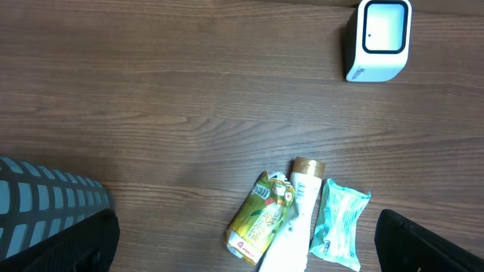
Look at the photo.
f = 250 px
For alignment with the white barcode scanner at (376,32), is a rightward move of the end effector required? yes
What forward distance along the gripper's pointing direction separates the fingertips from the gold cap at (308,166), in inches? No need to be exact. ~10 in
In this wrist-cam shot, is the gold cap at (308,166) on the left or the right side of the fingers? right
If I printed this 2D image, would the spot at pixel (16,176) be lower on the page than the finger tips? no
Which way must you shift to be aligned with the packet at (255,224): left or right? right
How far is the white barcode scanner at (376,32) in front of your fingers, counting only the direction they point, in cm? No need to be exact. ~37 cm
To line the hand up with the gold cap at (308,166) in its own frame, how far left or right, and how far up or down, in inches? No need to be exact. 4 in right; 5 in down
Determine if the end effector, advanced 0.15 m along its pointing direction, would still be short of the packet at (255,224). yes
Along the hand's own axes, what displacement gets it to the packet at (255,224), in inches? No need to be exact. 1 in right; 8 in down; 8 in forward
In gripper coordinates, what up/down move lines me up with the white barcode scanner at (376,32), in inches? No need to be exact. 2 in up
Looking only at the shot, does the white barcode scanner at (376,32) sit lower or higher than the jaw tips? higher
